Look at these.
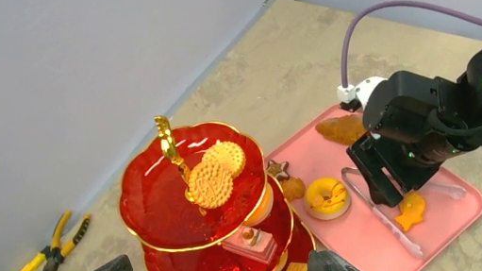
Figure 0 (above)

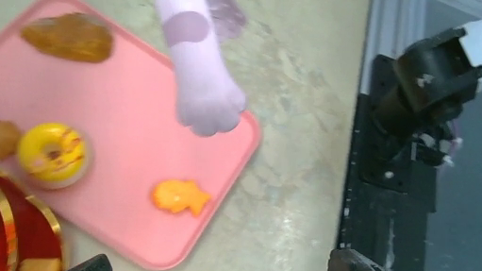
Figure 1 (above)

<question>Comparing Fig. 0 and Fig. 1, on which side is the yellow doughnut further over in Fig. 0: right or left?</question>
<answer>Right.</answer>
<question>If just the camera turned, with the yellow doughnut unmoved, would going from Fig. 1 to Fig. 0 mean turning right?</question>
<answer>No.</answer>
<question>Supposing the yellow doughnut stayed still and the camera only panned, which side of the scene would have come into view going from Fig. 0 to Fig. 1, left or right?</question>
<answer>Right.</answer>
